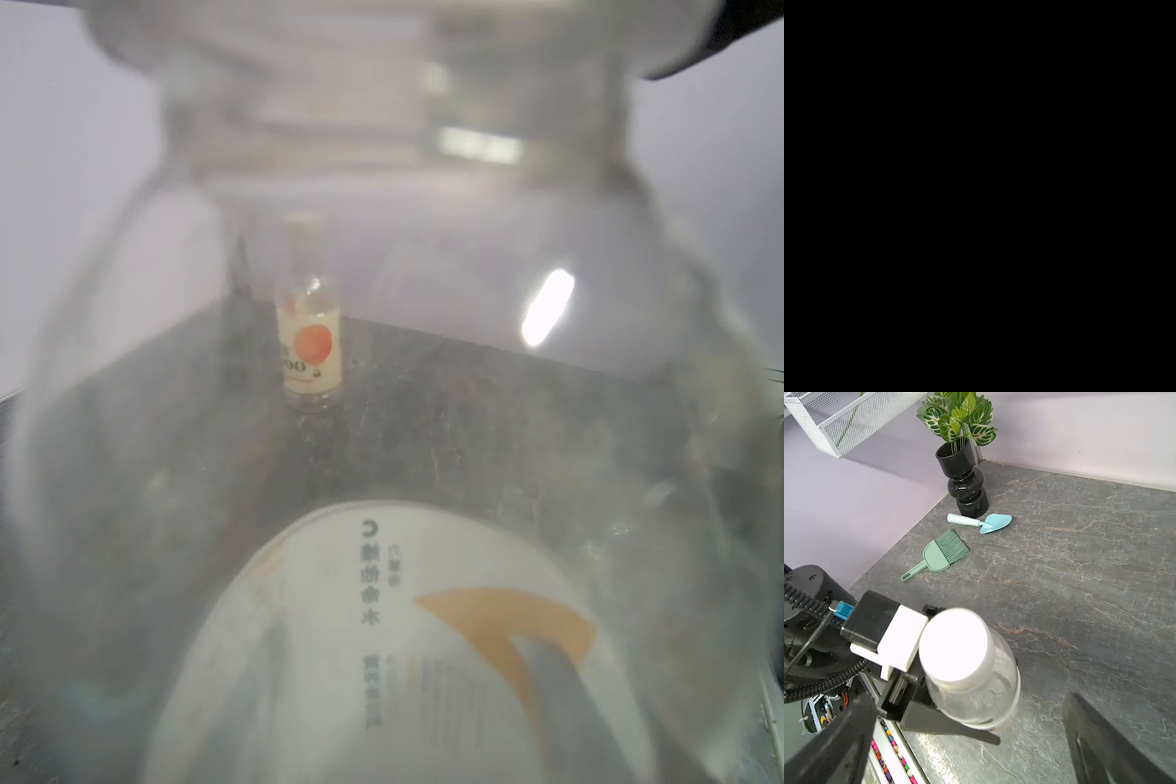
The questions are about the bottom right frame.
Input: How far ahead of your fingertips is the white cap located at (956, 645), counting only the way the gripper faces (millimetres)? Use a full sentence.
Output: In the gripper's forward direction, the gap from the tips to the white cap located at (956, 645) measures 29 millimeters.
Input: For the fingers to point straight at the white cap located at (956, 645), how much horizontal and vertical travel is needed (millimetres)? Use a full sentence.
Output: The in-plane displacement between the gripper axis and the white cap located at (956, 645) amounts to 7 millimeters left and 7 millimeters up.
